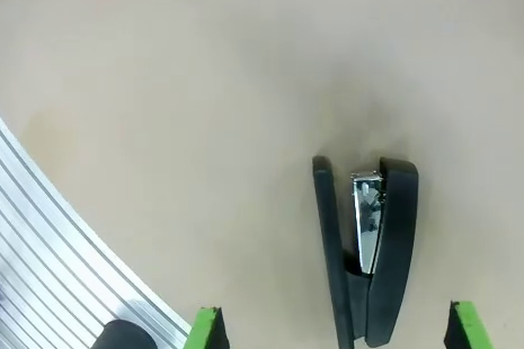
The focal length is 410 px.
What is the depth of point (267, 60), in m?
0.211
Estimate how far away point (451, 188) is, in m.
0.232
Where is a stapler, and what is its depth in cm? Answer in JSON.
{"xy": [367, 279], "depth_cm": 22.7}
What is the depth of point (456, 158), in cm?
22.5
